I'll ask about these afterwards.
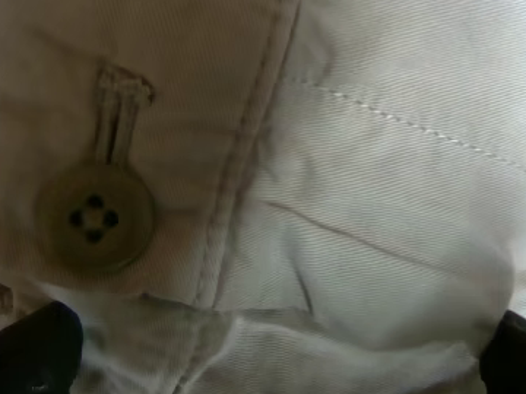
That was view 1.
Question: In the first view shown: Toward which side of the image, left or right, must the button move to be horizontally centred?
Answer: right

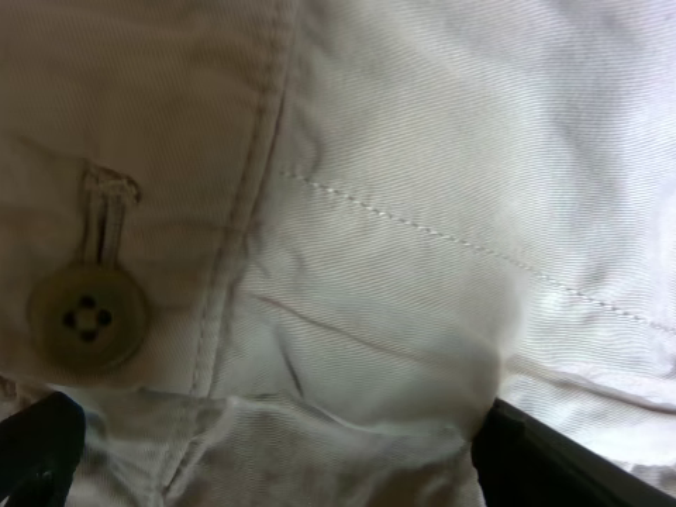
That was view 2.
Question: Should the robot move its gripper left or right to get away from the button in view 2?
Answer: right

